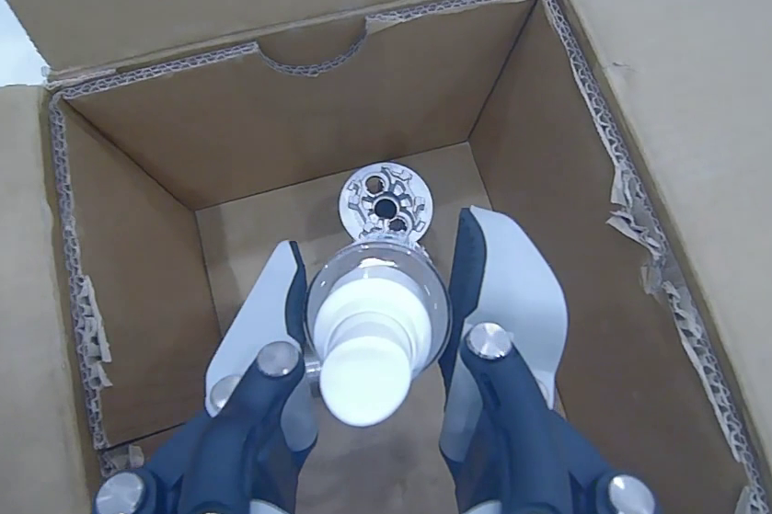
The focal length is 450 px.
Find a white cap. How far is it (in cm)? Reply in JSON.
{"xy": [374, 332], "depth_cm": 8.6}
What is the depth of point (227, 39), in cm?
19.0
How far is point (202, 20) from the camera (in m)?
0.181
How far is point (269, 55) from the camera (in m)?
0.204
